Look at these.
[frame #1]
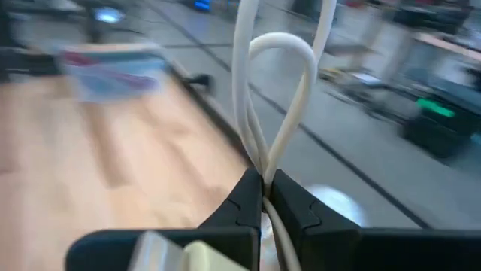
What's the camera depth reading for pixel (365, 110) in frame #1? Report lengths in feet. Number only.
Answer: 9.1
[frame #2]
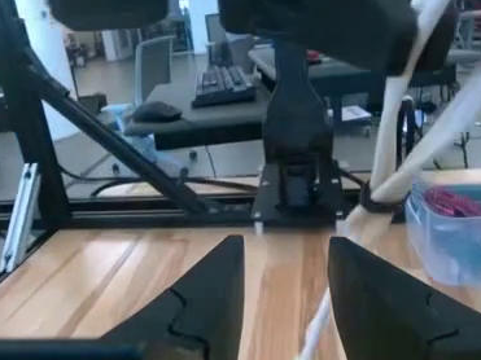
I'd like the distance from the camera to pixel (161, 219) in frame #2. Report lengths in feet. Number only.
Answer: 2.0
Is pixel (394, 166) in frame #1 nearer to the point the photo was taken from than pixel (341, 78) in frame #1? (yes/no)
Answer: Yes
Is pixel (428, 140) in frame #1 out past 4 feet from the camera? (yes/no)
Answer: Yes
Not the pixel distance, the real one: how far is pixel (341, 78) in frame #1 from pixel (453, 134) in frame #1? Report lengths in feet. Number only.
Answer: 4.8
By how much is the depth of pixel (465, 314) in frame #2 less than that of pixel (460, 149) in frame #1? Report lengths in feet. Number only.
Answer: 6.7
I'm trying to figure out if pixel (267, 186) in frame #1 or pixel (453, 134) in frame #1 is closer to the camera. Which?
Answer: pixel (267, 186) in frame #1
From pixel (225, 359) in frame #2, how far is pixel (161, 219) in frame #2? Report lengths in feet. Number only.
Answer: 1.8
